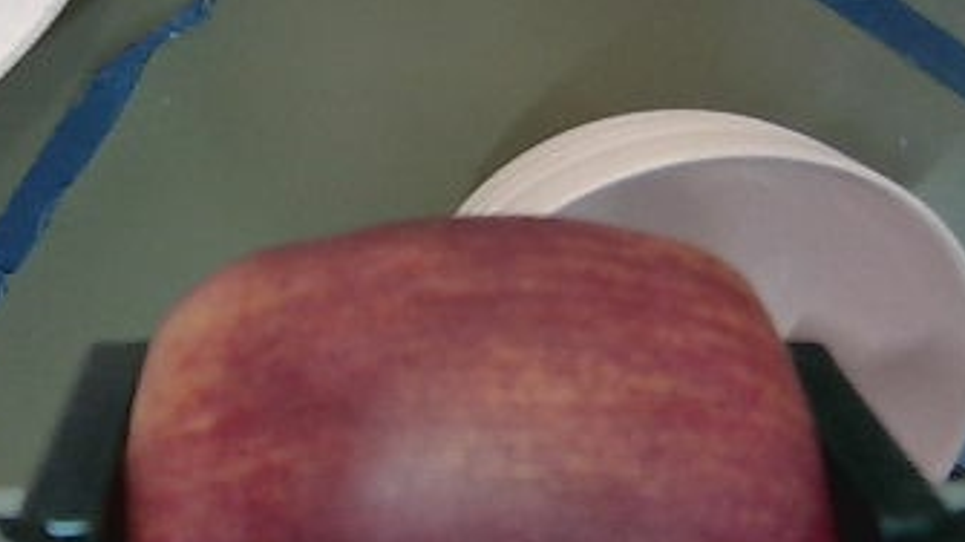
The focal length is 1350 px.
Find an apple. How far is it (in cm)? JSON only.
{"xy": [482, 508], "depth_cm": 11.9}
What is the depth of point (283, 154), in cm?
29.0
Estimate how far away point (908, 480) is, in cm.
11.8
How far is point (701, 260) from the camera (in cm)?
14.4
